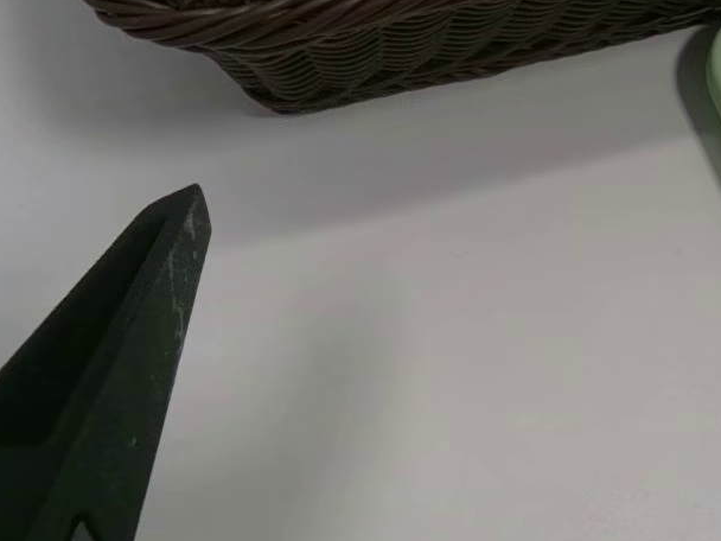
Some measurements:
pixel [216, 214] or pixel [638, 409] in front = pixel [638, 409]
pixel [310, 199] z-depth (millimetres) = 281
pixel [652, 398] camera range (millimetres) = 245
